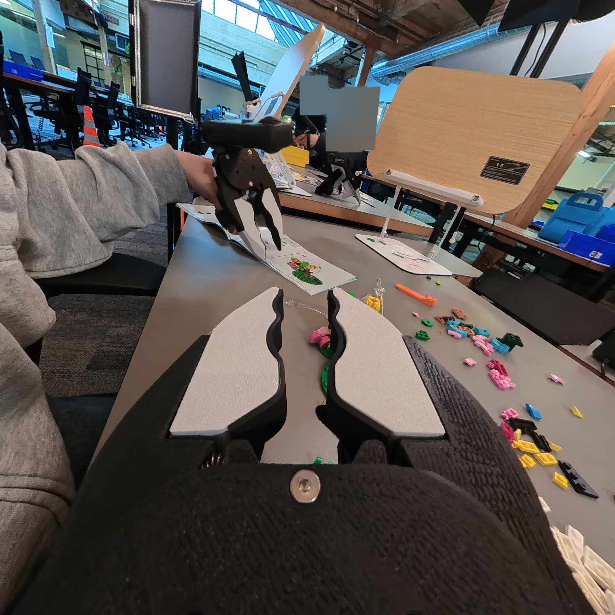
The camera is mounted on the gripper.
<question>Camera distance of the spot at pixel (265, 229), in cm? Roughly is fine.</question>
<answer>Somewhere near 53 centimetres.</answer>
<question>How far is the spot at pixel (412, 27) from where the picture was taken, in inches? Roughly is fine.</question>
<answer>Estimated at 186 inches.</answer>
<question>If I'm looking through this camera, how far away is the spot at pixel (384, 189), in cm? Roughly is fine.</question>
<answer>Looks like 300 centimetres.</answer>
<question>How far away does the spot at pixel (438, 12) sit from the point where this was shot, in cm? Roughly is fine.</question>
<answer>The camera is 421 centimetres from the spot at pixel (438, 12).</answer>
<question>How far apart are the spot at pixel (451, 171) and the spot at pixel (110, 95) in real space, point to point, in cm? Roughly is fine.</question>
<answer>Somewhere around 580 centimetres.</answer>
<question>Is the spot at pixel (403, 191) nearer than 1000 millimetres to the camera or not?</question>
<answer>No.</answer>
